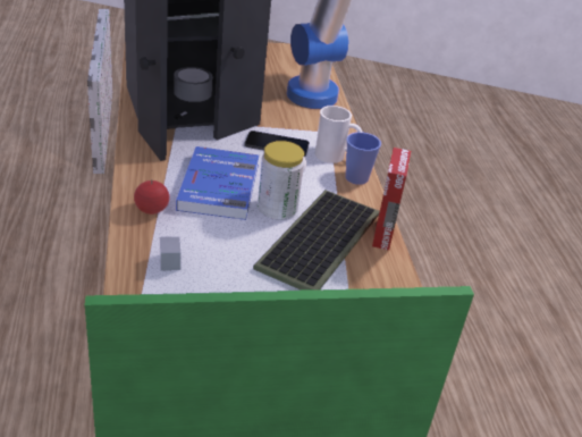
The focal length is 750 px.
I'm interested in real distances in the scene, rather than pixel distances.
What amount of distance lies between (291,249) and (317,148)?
37.0 centimetres

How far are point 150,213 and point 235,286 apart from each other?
253mm

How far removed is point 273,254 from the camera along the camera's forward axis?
140.1cm

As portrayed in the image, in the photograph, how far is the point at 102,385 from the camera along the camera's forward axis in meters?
1.20

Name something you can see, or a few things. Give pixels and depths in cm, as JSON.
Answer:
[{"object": "block", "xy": [170, 253], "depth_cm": 133.9}, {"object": "cup", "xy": [361, 157], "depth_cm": 160.0}, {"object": "box", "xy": [391, 198], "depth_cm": 140.3}, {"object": "book", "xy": [218, 183], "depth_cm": 155.1}]

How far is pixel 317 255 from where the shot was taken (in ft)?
4.63

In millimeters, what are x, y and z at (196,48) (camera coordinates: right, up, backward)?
(-238, 431, -1899)

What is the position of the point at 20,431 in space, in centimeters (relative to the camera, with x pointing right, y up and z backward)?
(-69.0, -54.6, -195.5)

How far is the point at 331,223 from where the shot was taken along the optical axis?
4.918 ft

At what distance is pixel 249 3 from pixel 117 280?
0.66 metres

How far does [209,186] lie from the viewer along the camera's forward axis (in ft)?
5.04

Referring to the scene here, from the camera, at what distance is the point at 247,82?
1.71m

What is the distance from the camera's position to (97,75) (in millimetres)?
2691

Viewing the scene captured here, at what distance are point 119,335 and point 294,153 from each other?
0.52 m

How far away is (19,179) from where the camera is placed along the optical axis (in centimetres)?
281.7
